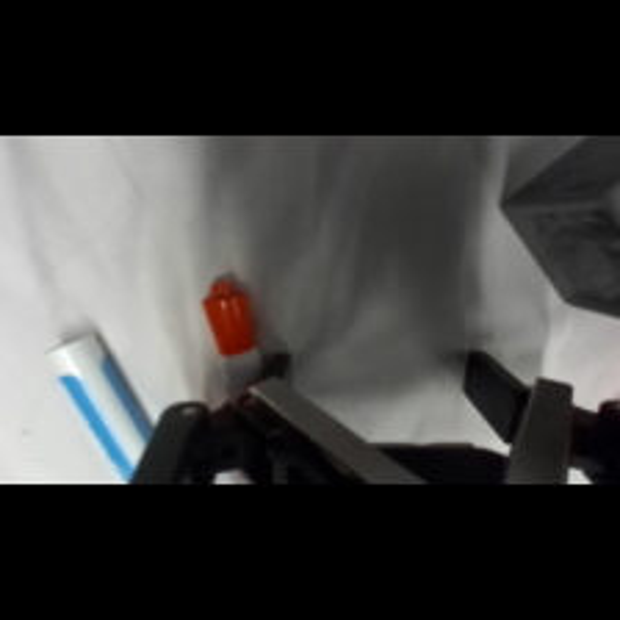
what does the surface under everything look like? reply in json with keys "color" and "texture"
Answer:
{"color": "white", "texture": "wrinkled, like cloth"}
Measure the straight-line distance from the blue pen at <101, 402> to the red pen at <231, 322>. Reply in plain English.
Answer:
Around 2.6 in.
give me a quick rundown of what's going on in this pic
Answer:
a dark gripper reaches in from the bottom over a white, wrinkled surface. there's a small orange-red and white object by its left finger, a white and blue stick-like thing at the lower left, and a grey boxy object at the upper right. a broad shadow falls across the middle.
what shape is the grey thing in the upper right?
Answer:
it's boxy with flat sides and straight edges, though part of it is cut off.
